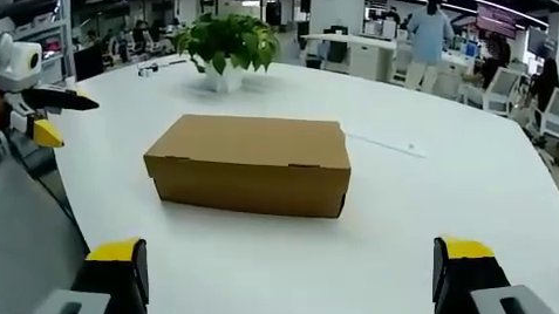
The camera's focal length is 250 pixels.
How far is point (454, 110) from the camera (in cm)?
79.8
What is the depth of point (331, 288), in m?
0.244
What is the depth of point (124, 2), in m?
4.736
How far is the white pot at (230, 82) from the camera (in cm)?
92.8
